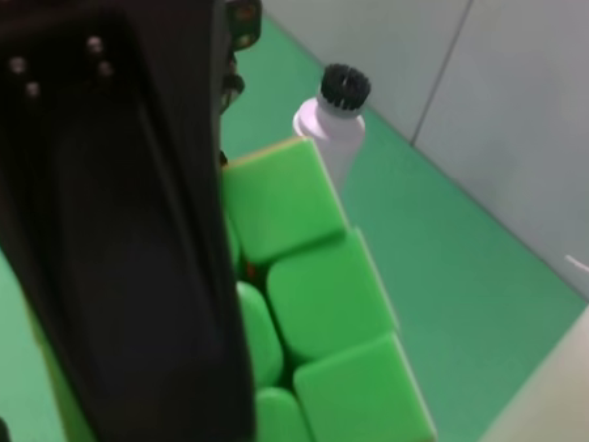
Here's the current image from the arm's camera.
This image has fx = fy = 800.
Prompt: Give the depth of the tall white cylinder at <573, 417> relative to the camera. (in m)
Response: 0.337

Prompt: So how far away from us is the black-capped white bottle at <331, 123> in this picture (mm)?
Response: 427

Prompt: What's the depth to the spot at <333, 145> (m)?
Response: 0.431

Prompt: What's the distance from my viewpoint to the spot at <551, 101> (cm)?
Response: 53.9

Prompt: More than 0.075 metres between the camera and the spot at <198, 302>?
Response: Yes.

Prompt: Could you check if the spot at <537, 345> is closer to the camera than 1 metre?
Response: Yes.

